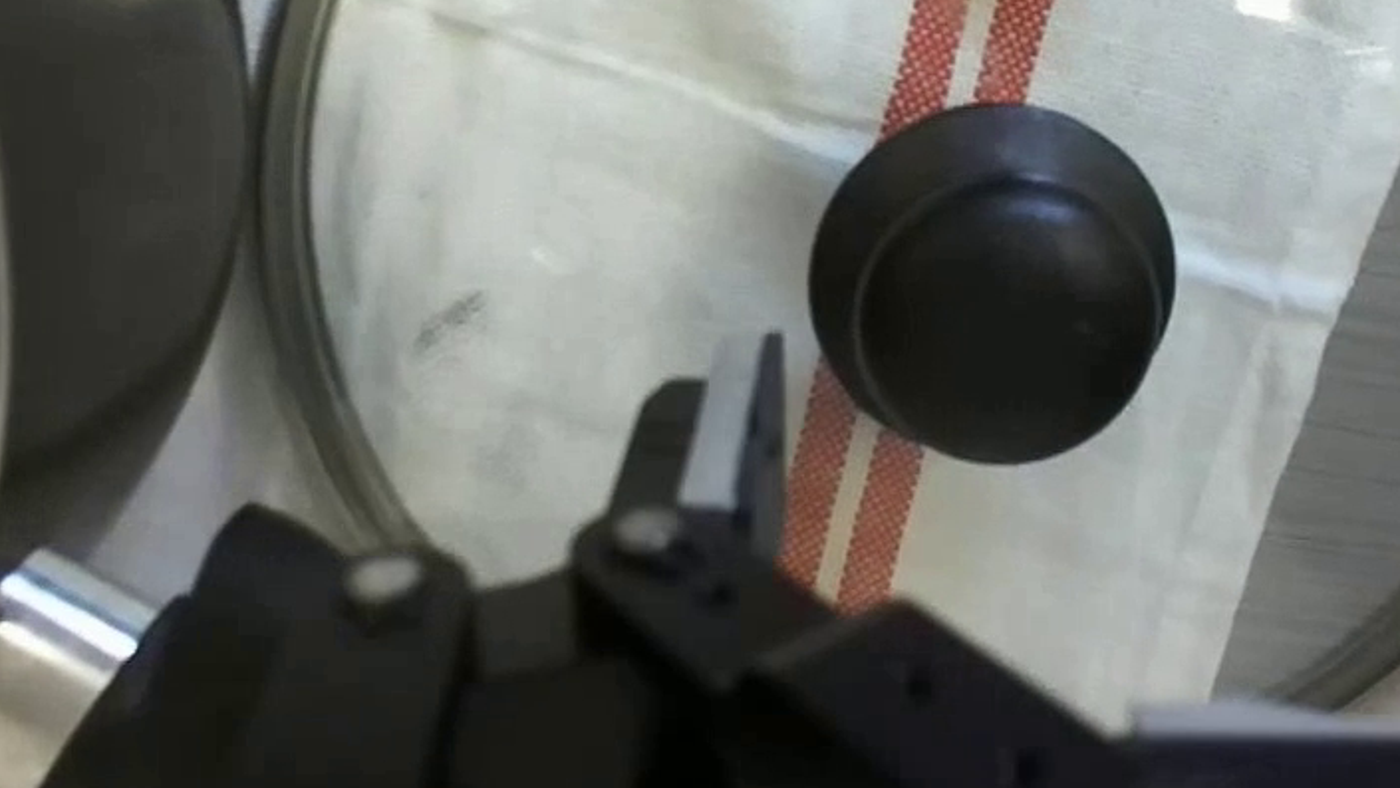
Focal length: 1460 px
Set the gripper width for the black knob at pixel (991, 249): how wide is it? 6 cm.
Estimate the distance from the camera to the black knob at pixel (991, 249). 23 cm.
